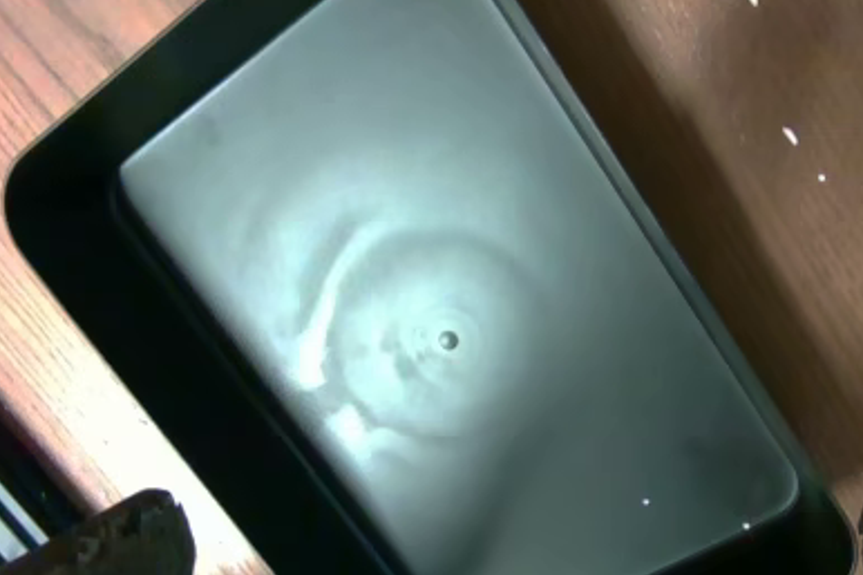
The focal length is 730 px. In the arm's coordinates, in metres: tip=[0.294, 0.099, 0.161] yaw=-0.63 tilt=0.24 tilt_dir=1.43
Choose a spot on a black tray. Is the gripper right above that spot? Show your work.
Black tray: pixel (338, 233)
Spot straight below the gripper: (572, 250)
Error right in the image ≈ -0.088 m
Error up in the image ≈ 0.003 m
Image right, in the arm's axes = (cos(yaw), sin(yaw)) = (cos(-0.63), sin(-0.63)) = (0.808, -0.589)
Image up, in the arm's axes = (-sin(yaw), cos(yaw)) = (0.589, 0.808)
Move = error right * image right + error up * image up = -0.088 * (0.808, -0.589) + 0.003 * (0.589, 0.808) = (-0.069, 0.054) m
Target = tip + move = (0.294, 0.099) + (-0.069, 0.054) = (0.225, 0.153) m
Length of the move = sqrt((-0.069)^2 + 0.054^2) = 0.088 m
Lined up (within 0.02 m)? 0.088 >= 0.02, so no
